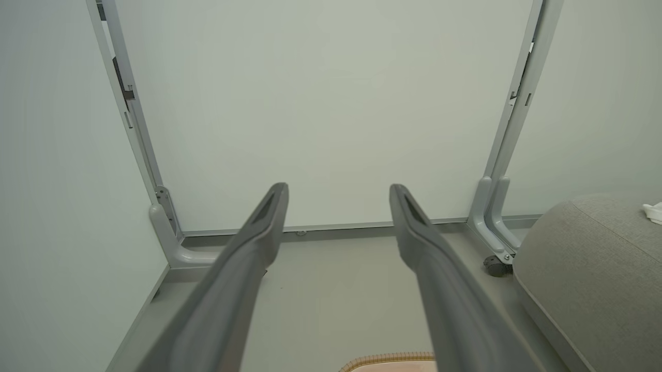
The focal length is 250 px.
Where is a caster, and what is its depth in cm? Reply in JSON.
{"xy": [497, 267], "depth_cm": 72.4}
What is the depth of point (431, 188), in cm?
79.4
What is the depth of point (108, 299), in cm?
43.7
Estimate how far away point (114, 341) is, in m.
0.442
